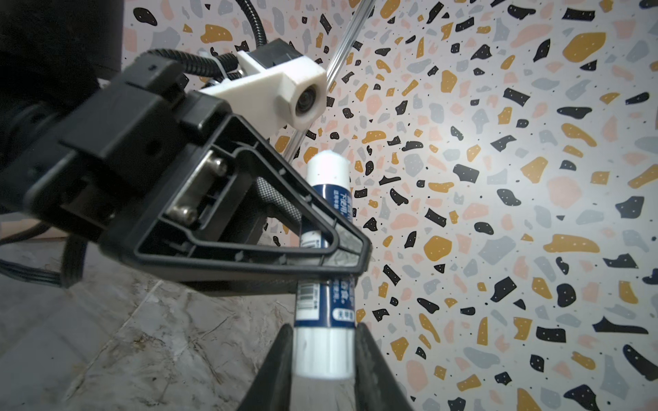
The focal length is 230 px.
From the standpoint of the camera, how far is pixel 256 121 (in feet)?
0.46

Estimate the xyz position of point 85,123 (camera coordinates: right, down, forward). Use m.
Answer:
(-0.072, -0.023, 0.070)

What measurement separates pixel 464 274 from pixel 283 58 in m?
0.59

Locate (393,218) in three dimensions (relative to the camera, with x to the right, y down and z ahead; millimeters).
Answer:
(197, 40, 658)

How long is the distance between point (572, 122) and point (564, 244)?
0.24 m

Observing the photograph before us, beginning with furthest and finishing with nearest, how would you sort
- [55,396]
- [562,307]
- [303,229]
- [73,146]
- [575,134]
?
1. [575,134]
2. [562,307]
3. [55,396]
4. [303,229]
5. [73,146]

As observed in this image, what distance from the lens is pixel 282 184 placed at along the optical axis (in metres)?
0.10

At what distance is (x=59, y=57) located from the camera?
101mm

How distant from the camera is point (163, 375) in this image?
33.2 centimetres

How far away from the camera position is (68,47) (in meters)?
0.10

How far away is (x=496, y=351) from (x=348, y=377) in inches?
23.60

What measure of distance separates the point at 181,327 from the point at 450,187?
0.65 metres

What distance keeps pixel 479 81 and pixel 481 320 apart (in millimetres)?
547

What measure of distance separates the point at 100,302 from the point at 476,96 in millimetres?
878

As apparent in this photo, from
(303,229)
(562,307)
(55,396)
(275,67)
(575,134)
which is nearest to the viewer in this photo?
(303,229)

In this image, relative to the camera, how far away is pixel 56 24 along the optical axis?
0.10m

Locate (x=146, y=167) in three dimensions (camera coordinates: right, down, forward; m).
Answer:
(-0.061, -0.011, 0.079)

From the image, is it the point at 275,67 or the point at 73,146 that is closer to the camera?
the point at 73,146

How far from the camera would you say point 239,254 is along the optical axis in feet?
0.27

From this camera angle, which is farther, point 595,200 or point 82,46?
point 595,200

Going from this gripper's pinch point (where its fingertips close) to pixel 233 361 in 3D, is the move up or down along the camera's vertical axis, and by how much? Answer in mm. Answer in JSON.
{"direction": "down", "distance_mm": 210}

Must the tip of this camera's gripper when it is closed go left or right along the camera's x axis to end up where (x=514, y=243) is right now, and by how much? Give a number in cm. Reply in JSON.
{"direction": "right", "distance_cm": 41.9}

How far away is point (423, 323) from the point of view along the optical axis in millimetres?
578

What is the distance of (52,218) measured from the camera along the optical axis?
7.0 cm

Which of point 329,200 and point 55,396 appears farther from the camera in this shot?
point 55,396

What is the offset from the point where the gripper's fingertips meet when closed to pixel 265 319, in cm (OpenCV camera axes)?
(-13.2, 19.6, 43.1)

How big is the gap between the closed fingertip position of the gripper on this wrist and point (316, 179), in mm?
64
